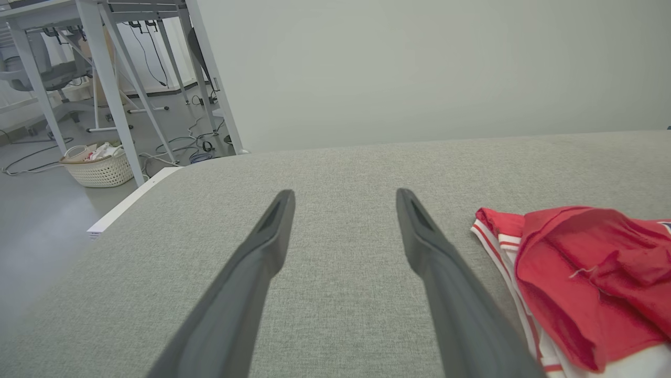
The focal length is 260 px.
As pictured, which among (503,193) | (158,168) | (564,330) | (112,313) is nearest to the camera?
(564,330)

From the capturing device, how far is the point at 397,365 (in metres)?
0.174

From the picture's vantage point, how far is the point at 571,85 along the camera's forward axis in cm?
56.3

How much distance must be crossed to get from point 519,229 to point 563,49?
0.554 meters

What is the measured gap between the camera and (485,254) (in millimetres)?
233

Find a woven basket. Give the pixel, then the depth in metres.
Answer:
(99, 166), 1.158 metres

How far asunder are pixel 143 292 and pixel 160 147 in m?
1.671

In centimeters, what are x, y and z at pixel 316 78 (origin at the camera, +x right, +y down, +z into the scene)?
(-4.5, -25.1, 63.5)

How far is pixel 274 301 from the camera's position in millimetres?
221

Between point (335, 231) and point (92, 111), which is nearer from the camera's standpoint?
point (335, 231)

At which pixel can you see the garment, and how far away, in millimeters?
(587,272), 182 millimeters

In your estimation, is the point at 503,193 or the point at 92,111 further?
the point at 92,111

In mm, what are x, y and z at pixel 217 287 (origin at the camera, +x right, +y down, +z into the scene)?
(-29, 27, 63)

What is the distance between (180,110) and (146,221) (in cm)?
229.4

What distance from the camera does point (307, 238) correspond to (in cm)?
27.5

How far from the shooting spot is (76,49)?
1797 millimetres

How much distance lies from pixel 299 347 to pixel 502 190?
0.281m

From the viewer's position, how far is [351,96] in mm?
649

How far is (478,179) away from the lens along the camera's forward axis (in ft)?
1.085
